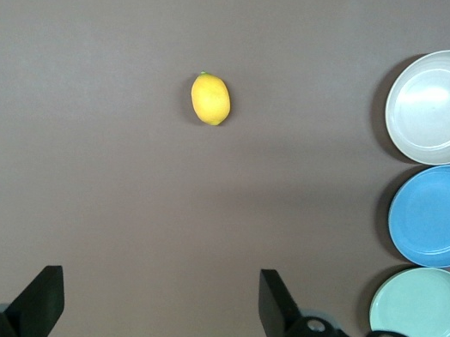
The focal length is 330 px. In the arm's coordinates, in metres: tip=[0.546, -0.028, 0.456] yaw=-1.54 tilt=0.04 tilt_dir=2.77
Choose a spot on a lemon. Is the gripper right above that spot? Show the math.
Lemon: pixel (209, 92)
Going straight down, the gripper lands at: (182, 161)
Gap right in the picture ≈ 0.049 m
Gap up in the picture ≈ 0.123 m
Picture right, in the arm's axes = (cos(yaw), sin(yaw)) = (cos(-1.54), sin(-1.54)) = (0.031, -1.000)
Picture up, in the arm's axes = (-sin(yaw), cos(yaw)) = (1.000, 0.031)
Move = gap right × picture right + gap up × picture up = 0.049 × (0.031, -1.000) + 0.123 × (1.000, 0.031) = (0.125, -0.045) m
Target = tip + move = (0.546, -0.028) + (0.125, -0.045) = (0.671, -0.073) m
Length of the move = √(0.125² + (-0.045)²) = 0.133 m
Lined up (within 0.02 m)? 0.133 ≥ 0.02, so no
